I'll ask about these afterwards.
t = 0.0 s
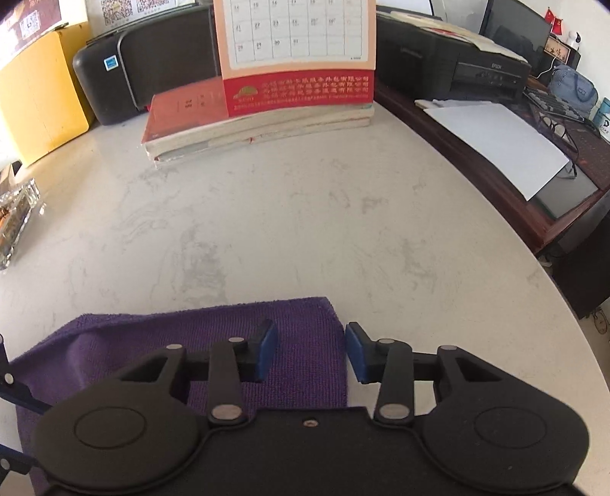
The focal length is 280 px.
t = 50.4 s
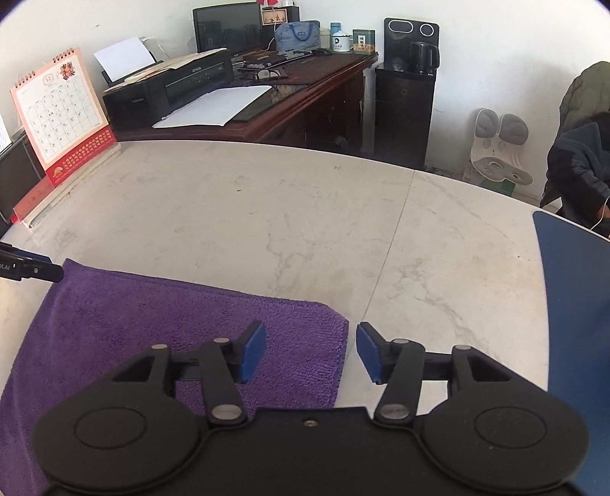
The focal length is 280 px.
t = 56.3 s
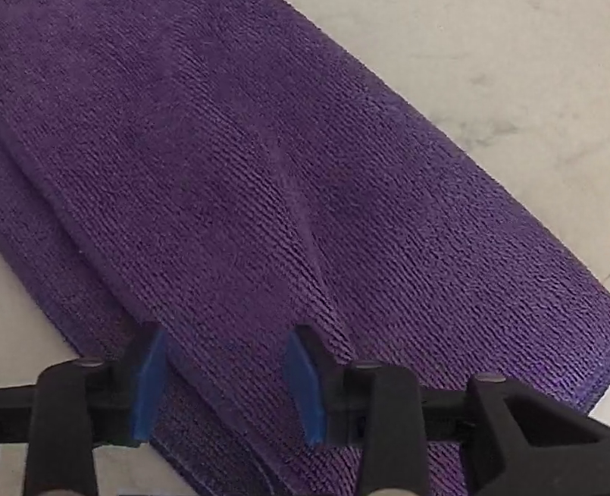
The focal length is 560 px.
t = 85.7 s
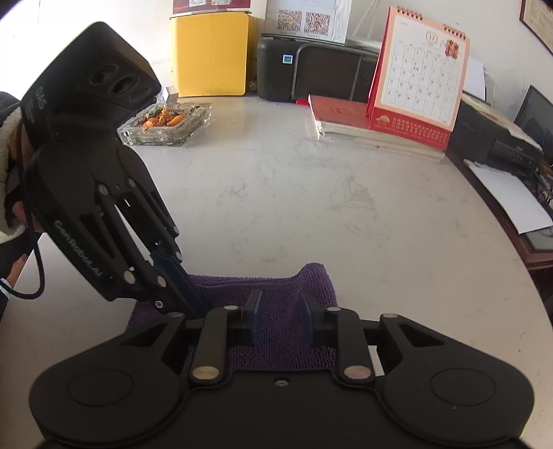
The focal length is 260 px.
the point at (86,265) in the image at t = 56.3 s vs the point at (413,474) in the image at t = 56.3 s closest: The point at (413,474) in the image at t = 56.3 s
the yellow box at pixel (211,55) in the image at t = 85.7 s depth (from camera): 0.486 meters
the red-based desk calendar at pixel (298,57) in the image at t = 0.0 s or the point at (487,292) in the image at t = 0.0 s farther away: The red-based desk calendar at pixel (298,57) in the image at t = 0.0 s
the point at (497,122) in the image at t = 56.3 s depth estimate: 0.252 meters
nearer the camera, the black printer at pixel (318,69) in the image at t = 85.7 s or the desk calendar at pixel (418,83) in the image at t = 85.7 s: The desk calendar
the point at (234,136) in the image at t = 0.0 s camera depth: 0.275 meters
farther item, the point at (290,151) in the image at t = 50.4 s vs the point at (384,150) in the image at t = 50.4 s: The point at (384,150) in the image at t = 50.4 s
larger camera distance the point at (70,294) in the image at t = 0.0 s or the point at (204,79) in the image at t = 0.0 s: The point at (204,79) in the image at t = 0.0 s
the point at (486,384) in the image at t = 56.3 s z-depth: 0.090 meters
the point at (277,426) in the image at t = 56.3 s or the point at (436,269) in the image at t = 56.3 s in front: The point at (277,426) in the image at t = 56.3 s
